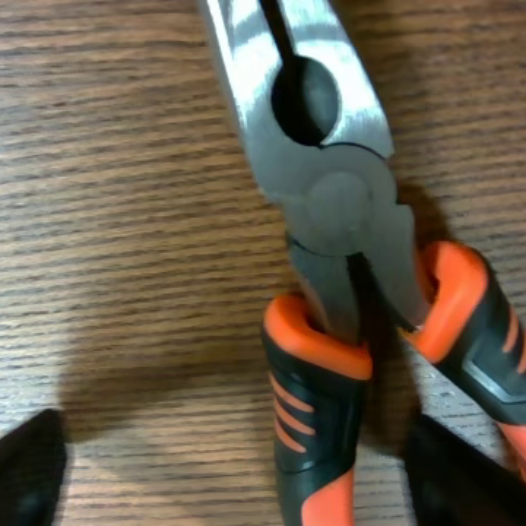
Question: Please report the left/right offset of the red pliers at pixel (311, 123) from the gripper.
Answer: 0.4 inches to the right.

